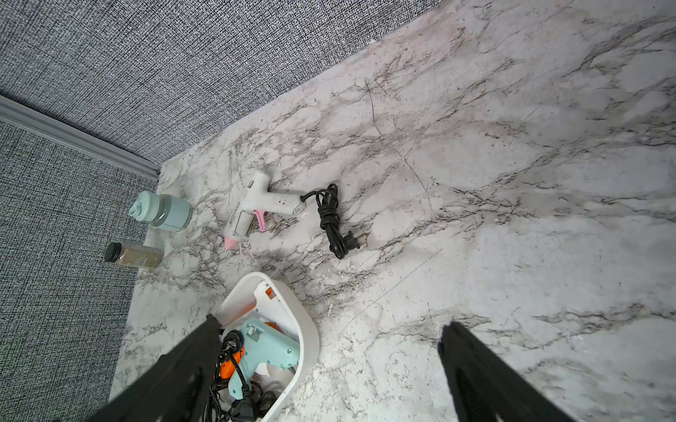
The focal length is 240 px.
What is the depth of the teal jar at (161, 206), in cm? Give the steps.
Physical size ≈ 7.5 cm
Edges: (155, 226), (166, 194)
Size in the image = √((166 - 155)² + (226 - 194)²) = 34 px
Distance = focal length × physical size / size in the image = 240 × 7.5 / 34 = 52.9 cm
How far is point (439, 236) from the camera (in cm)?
31.6
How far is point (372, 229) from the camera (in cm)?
36.4
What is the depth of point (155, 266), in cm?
59.9
